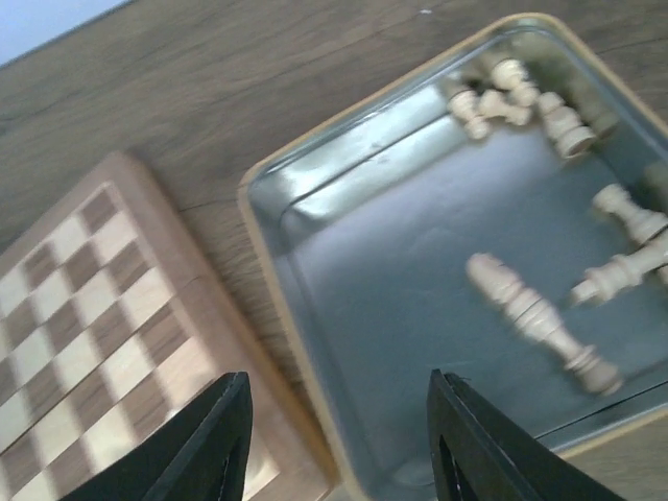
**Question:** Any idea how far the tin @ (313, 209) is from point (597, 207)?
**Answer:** Looks like 0.162m.

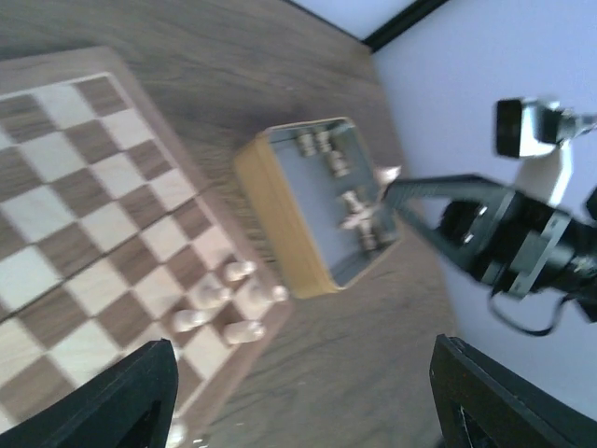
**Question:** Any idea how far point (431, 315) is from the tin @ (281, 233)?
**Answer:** Looks like 0.361m.

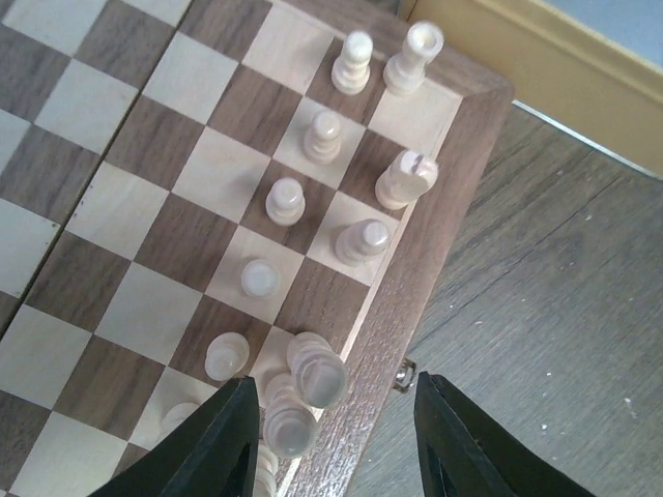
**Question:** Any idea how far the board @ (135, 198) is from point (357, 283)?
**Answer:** Looks like 0.095m.

